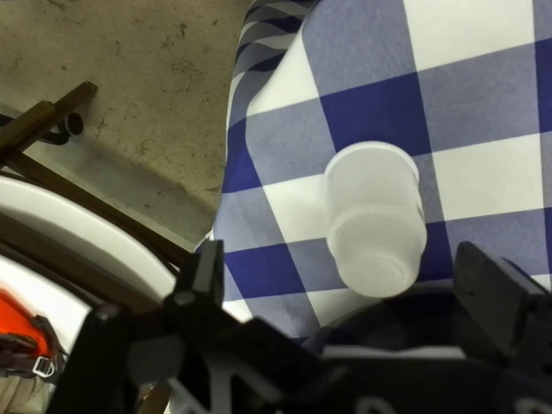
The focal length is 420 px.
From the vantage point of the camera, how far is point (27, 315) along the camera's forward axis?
0.696 meters

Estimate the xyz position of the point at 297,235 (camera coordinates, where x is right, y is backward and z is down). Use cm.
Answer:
(1.2, -24.8, 1.7)

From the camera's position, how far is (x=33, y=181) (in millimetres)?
883

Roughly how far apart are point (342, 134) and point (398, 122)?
2.6cm

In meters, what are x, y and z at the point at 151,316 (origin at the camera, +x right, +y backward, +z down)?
(-0.034, -0.114, 0.030)

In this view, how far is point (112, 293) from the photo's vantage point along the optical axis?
0.786 meters

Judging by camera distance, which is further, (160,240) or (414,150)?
(160,240)

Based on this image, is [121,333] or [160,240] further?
[160,240]

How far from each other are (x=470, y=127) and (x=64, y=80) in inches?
54.80

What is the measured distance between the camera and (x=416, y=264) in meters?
0.169

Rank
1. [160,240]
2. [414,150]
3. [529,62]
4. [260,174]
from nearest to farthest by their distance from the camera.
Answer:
[529,62], [414,150], [260,174], [160,240]

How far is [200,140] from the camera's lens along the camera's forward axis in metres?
1.322

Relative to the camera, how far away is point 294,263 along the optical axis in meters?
0.259

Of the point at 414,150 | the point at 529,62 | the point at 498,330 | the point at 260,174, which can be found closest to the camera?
the point at 498,330

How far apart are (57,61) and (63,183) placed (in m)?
0.564

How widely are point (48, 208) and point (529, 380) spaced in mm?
888

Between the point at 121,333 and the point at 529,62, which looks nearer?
the point at 121,333

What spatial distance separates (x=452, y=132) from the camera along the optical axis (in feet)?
0.653

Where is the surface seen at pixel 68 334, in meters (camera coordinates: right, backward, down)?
(-0.352, -0.703, 0.217)

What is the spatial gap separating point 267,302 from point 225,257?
42mm

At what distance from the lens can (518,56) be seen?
0.584 ft

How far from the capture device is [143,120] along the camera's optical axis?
132.6 cm

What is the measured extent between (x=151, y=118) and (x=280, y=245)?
117.3 cm
